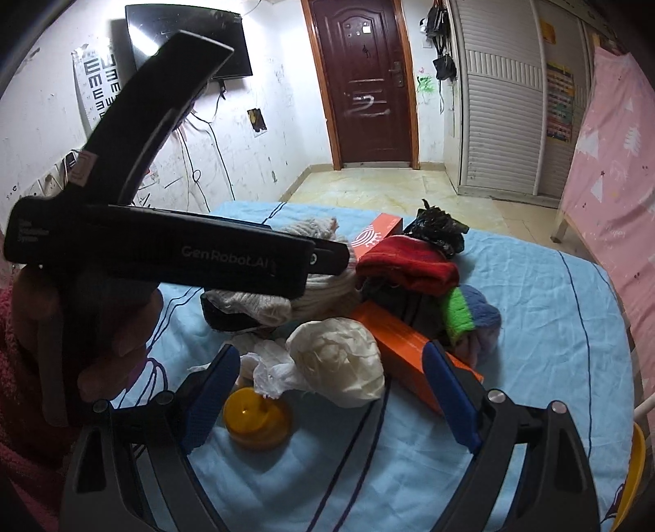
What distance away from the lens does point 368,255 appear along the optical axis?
146 millimetres

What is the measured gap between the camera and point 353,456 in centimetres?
11.5

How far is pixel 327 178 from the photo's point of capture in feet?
7.810

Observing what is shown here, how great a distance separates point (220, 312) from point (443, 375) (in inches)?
5.79

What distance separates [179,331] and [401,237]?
8.31 inches

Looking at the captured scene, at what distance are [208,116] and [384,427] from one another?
1.537m

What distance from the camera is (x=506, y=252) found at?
0.211m

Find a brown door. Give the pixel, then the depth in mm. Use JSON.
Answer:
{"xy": [364, 82], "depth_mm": 1841}

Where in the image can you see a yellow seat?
[634,462]

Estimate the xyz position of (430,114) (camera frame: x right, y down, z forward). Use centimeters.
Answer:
(97.5, -157.4, 187.6)

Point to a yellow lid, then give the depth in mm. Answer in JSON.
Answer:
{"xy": [257, 417], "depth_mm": 119}

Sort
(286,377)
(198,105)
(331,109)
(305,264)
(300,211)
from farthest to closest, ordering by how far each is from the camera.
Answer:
(331,109) > (198,105) > (300,211) > (286,377) > (305,264)

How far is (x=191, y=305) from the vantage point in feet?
0.732

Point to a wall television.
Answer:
(218,29)

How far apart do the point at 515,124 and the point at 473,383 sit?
2.175m

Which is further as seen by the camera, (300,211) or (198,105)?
(198,105)

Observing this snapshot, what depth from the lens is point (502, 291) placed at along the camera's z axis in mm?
180

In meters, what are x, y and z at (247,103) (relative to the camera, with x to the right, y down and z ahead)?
(-0.569, -1.227, 1.371)

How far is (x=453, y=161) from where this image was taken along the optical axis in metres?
1.804

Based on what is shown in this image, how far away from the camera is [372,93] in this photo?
6.262ft

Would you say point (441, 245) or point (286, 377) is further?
point (441, 245)
